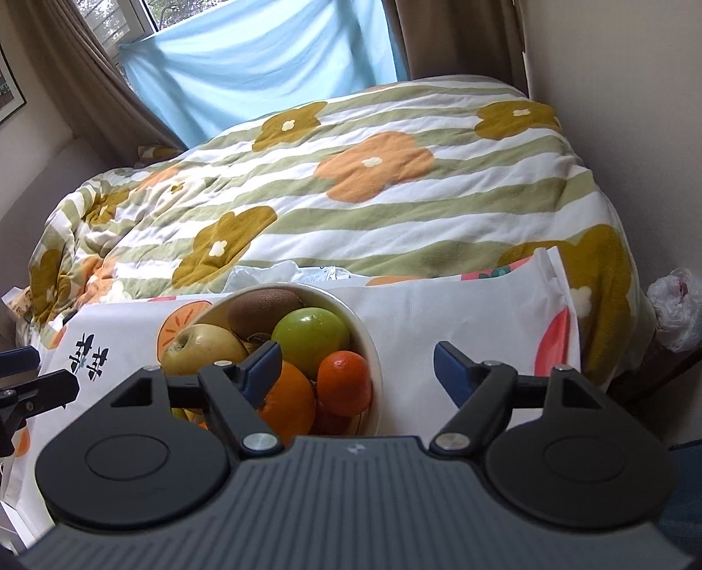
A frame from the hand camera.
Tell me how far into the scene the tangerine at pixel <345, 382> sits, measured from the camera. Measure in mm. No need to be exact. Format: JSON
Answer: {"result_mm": 173}
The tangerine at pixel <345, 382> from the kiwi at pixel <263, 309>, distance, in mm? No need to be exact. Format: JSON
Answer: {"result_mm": 102}
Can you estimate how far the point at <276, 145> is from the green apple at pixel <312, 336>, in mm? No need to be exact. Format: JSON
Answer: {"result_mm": 918}
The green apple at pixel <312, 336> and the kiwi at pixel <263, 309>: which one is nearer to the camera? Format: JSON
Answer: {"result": "green apple"}
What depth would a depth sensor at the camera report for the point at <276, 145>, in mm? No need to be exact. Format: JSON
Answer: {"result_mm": 979}
